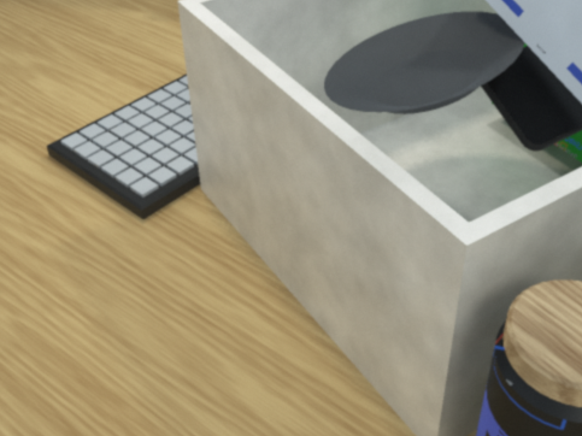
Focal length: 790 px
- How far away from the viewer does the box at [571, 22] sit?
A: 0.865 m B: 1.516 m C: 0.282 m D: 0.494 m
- D
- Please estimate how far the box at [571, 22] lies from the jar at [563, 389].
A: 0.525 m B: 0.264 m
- B
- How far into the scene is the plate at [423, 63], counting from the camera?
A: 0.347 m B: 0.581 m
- B
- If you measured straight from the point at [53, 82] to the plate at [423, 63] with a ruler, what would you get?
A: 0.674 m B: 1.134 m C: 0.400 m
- C
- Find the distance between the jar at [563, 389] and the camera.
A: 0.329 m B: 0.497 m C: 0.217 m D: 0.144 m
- A
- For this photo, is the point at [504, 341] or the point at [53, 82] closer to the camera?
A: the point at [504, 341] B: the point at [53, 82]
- A
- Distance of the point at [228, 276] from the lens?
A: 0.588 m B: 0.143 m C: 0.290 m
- A
